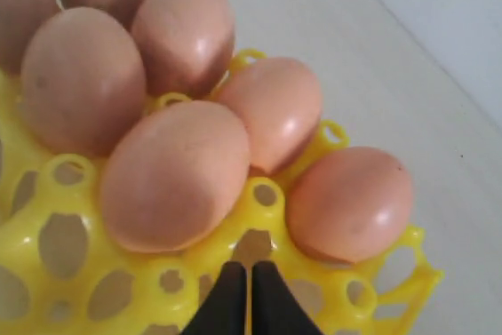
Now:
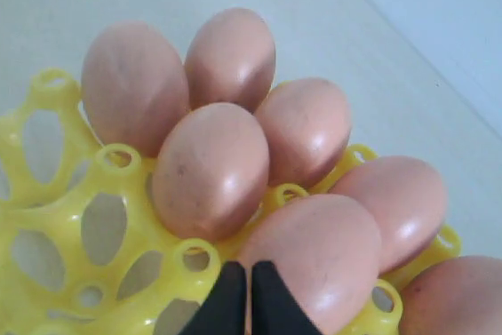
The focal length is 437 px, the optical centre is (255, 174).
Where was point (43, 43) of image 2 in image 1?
out of view
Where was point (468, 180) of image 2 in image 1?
[372, 89]
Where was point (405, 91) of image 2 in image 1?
[314, 2]
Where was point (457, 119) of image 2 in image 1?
[366, 28]
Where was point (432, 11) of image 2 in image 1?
out of view
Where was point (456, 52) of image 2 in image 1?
out of view
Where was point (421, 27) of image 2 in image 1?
out of view
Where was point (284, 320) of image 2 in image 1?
on the gripper
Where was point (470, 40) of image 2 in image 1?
out of view
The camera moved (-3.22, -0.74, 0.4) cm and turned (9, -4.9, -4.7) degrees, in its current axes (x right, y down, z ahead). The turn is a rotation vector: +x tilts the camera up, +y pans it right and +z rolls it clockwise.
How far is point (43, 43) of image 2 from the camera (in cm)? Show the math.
Match in image 1: out of view, so can't triangulate
Depth ≈ 24.4 cm
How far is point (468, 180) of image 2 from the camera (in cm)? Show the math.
Match in image 1: (372, 89)
Lens distortion: small
Corrected for the turn = (372, 89) rotated by (-9, 4.9, 4.7) degrees = (415, 169)
Disparity in x = 415 − 468 = -53 px
Pixels from centre = 415 − 255 = 160 px
Depth = (focal length × move right − pixels from centre × move ahead) / disparity = (437 × (-3.22) − 160 × 0.4) / (-53) = (-1407.14 − 64) / (-53) = -1471.14 / (-53) = 27.8 cm
